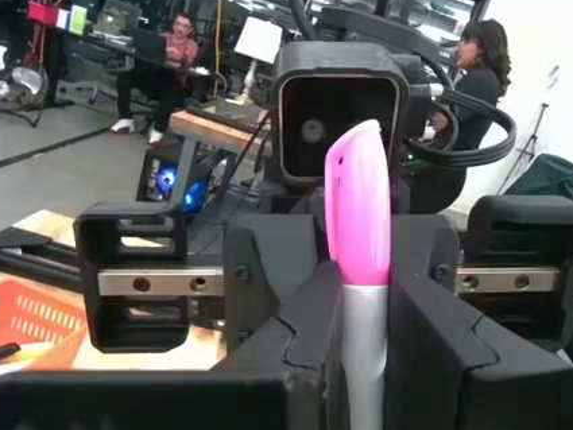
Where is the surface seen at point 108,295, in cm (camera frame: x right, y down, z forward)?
(-6.5, 3.0, 16.8)

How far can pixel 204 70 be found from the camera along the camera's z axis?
366.5cm

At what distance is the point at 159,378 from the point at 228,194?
2.871 m

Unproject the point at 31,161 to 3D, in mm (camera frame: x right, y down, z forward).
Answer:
(-1735, -371, 3137)

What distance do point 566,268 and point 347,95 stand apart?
0.107 metres

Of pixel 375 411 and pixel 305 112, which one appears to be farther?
pixel 305 112

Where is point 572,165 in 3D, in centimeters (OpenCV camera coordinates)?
(164.9, -28.7, 235.9)

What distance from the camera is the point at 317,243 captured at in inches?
5.62

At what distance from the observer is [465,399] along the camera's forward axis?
5.9cm

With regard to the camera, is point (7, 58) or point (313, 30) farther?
point (7, 58)

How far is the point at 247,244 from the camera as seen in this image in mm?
143

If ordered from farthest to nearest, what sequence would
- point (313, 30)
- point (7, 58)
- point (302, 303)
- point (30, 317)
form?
point (7, 58) > point (30, 317) > point (313, 30) > point (302, 303)

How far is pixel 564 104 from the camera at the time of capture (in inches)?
142.73

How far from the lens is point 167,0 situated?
3989 mm

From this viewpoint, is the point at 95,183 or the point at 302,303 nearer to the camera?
the point at 302,303

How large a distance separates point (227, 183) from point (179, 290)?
2846mm

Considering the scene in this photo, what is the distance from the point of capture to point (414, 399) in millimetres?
82

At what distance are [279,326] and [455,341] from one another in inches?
1.08

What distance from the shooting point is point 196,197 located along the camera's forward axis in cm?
252.0

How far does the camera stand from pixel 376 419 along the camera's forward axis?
0.324ft

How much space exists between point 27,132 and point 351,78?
4.083 meters

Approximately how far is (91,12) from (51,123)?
3.335 ft

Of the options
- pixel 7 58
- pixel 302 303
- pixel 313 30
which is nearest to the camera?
pixel 302 303
